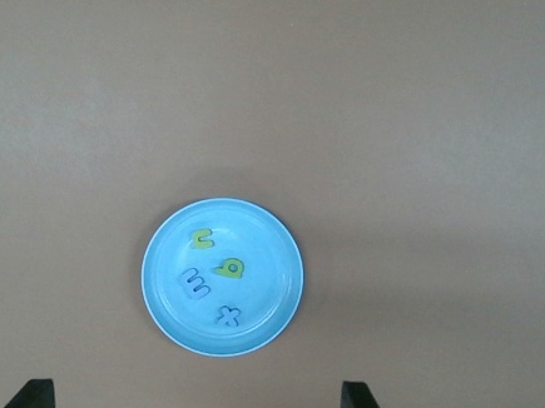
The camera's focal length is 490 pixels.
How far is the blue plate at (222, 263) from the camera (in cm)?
60.9
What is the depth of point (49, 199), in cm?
60.9
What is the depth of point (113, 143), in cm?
60.4
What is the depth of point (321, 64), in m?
0.60
